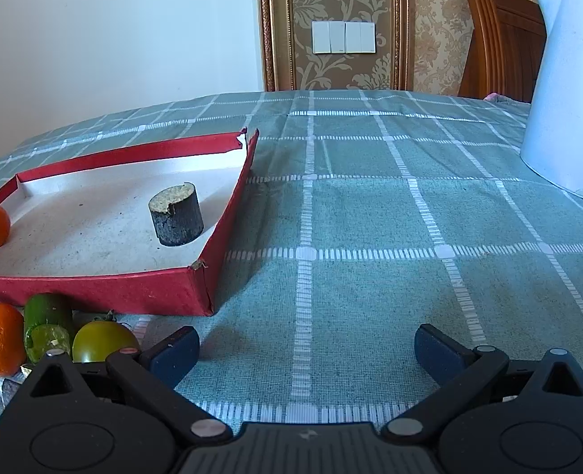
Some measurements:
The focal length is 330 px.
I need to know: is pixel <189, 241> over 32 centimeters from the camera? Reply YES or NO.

NO

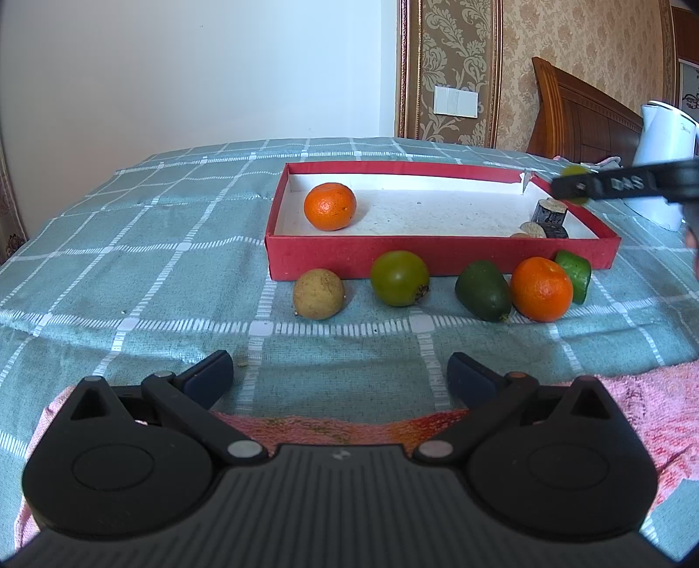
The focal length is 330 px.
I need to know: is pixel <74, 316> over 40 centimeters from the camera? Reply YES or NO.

NO

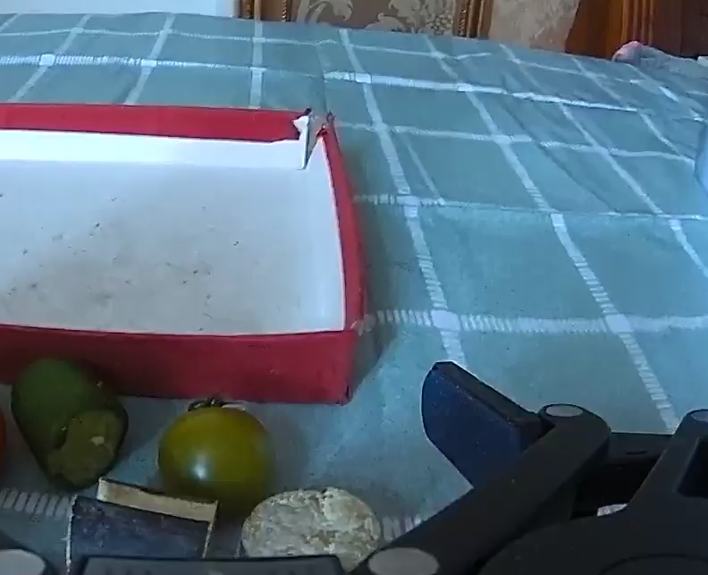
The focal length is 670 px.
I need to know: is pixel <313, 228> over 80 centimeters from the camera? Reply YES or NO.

NO

